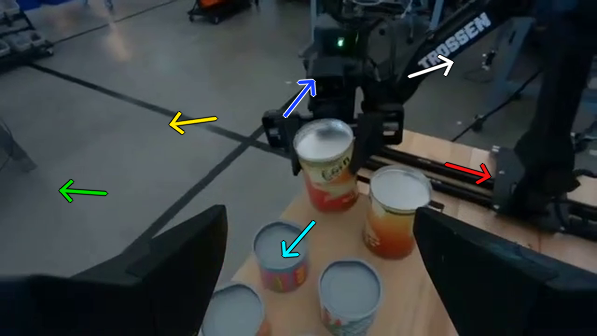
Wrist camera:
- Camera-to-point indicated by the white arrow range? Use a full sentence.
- The picture puts the point indicated by the white arrow at a depth of 3.03 metres.
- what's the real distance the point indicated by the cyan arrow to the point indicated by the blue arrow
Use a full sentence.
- The distance from the point indicated by the cyan arrow to the point indicated by the blue arrow is 0.21 metres.
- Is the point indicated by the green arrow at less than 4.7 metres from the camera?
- yes
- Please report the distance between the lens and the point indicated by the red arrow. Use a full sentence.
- The point indicated by the red arrow is at a depth of 0.64 metres.
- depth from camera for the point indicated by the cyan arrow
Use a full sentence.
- The point indicated by the cyan arrow sits 0.33 metres from the camera.
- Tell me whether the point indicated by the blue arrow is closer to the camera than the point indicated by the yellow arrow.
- yes
